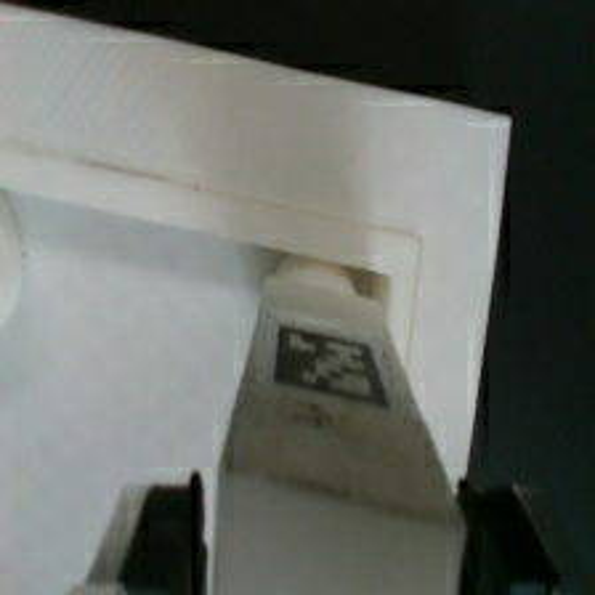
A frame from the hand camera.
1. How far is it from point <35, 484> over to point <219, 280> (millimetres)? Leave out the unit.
80
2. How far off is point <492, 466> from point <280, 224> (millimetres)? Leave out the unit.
98
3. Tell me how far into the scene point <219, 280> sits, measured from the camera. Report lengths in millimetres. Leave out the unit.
142
